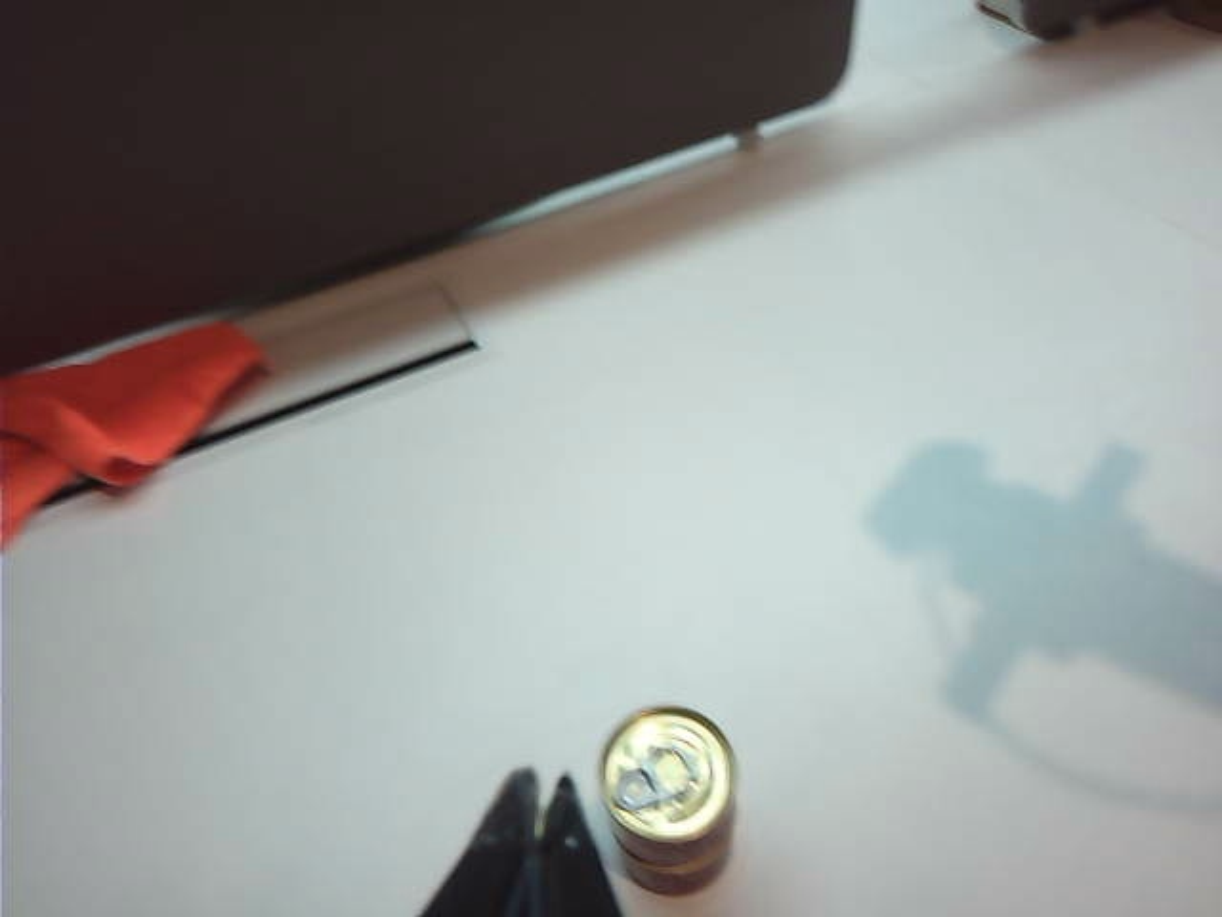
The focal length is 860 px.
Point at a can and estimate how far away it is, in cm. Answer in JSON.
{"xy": [669, 759], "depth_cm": 34.6}
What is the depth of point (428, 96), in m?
0.634
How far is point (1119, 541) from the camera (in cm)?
48.4
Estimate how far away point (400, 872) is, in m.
0.397
